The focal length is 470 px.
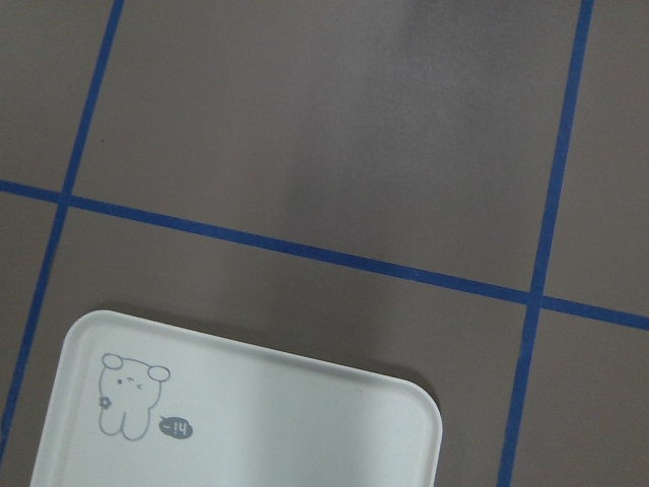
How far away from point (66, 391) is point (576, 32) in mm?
514

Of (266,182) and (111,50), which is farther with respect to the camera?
(111,50)

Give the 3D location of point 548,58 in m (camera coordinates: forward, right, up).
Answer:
(0.382, 0.183, 0.150)

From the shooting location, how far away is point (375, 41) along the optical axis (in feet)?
1.304

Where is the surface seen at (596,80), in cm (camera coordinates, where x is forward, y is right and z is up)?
(37.6, 22.0, 13.0)

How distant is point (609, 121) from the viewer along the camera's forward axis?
1.220ft

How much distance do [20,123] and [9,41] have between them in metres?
0.081

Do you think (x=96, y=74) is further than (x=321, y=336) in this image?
Yes

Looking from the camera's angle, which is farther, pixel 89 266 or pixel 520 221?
pixel 89 266

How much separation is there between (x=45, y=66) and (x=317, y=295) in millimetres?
326

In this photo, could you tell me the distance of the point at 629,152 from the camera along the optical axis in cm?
36.8

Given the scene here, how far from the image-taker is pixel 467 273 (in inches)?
14.59

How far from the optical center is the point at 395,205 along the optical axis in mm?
381

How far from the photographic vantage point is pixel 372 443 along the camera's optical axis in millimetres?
362

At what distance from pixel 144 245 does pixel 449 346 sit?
26.5 cm

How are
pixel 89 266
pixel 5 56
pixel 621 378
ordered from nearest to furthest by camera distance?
pixel 621 378
pixel 89 266
pixel 5 56

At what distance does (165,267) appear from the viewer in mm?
395

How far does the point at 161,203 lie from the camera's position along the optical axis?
1.315 feet

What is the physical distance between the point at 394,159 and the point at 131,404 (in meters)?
0.295

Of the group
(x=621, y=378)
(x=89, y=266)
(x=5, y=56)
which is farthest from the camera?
(x=5, y=56)

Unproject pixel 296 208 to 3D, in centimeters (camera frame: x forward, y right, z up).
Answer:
(38.9, -2.3, 2.8)

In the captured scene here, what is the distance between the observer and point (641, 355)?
1.155 feet

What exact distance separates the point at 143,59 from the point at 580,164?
38.1 cm
